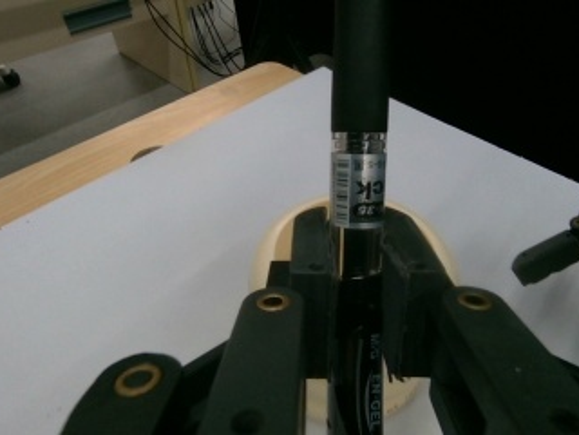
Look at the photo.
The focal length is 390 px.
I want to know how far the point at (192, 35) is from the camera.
Approximately 157.9 centimeters.
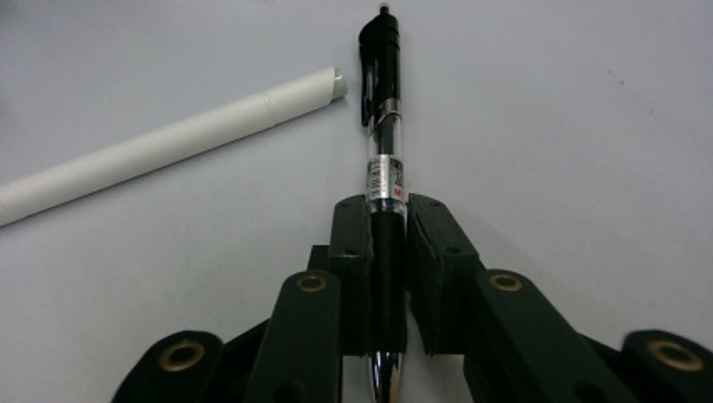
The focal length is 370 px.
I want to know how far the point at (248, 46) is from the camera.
Approximately 15.4 centimeters.
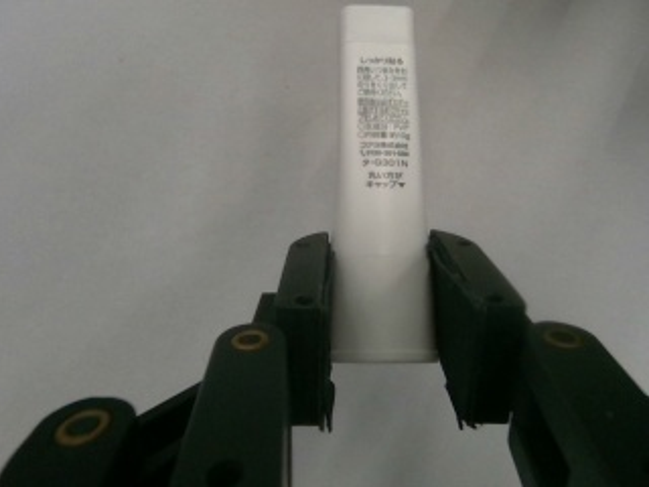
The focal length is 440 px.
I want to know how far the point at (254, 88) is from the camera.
Approximately 16.2 centimeters.
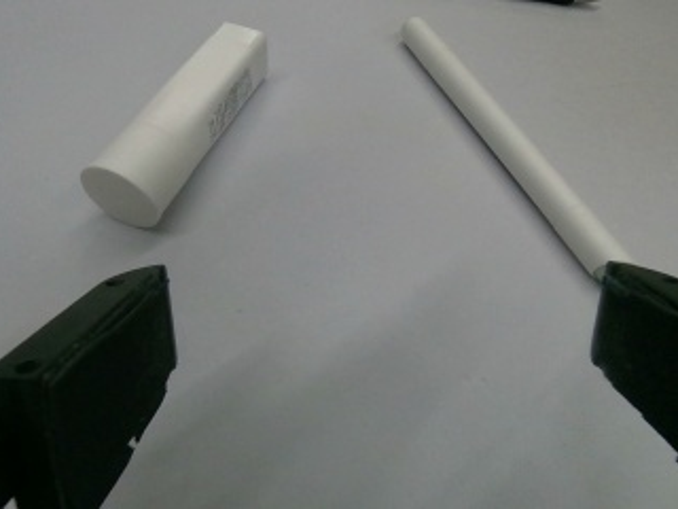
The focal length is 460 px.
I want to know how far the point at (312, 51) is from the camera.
Approximately 20.8 centimeters.
